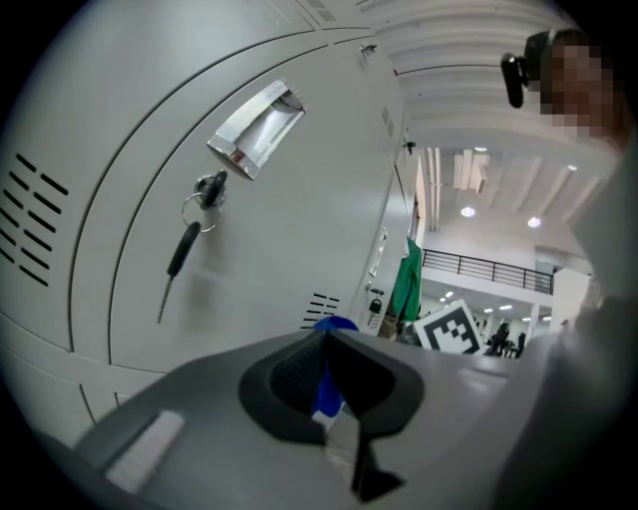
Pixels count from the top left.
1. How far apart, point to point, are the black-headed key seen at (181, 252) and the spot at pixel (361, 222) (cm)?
22.8 cm
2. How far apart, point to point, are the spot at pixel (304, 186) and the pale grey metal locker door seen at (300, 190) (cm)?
0.7 cm
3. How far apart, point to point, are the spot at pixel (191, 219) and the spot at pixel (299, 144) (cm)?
11.4 cm
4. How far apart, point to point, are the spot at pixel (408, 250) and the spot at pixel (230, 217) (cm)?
128.6 cm
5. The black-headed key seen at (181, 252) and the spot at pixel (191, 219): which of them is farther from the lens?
the spot at pixel (191, 219)
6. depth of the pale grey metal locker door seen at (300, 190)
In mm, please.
137 mm
